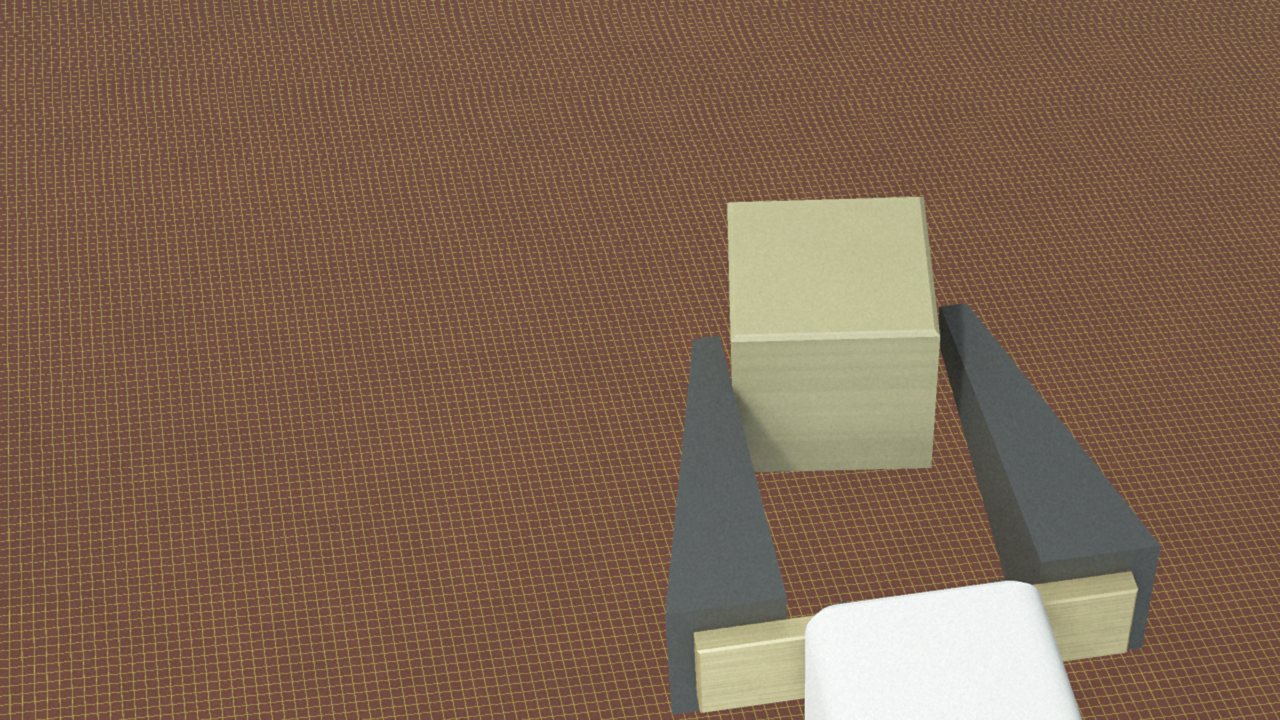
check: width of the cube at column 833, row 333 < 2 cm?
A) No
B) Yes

A) No

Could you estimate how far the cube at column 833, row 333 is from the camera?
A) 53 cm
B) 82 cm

A) 53 cm

